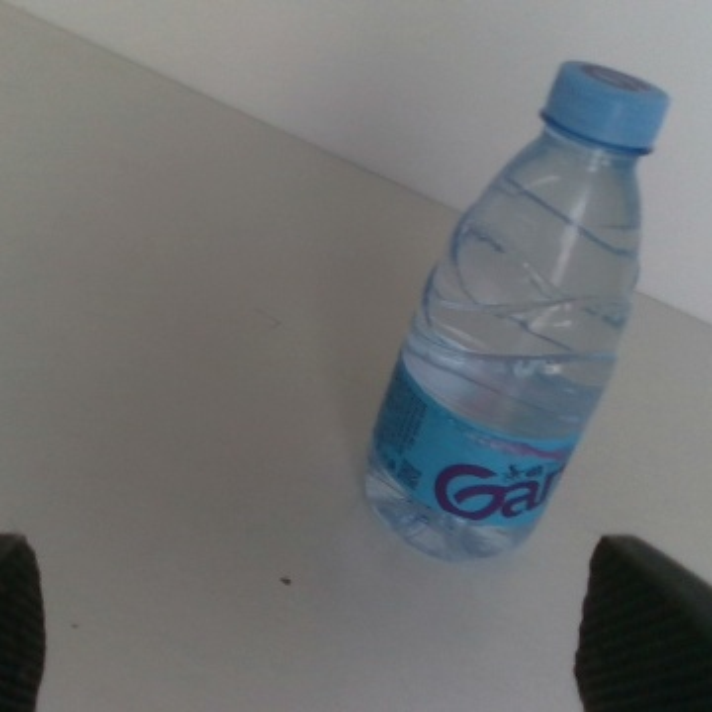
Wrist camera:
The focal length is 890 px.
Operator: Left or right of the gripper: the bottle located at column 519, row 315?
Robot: right
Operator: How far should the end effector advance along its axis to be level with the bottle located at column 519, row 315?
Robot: around 0.149 metres
